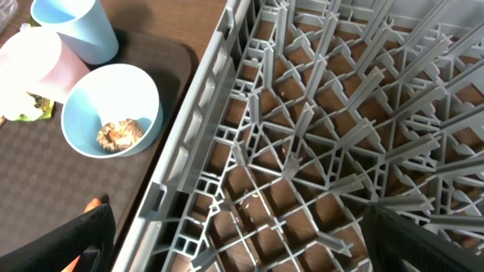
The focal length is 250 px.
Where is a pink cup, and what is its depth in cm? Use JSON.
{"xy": [42, 69], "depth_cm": 27.9}
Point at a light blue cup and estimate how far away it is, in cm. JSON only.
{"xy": [113, 95], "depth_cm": 32.5}
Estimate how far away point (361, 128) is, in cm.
22.0
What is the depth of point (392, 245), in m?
0.075
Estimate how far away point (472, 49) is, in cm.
30.8
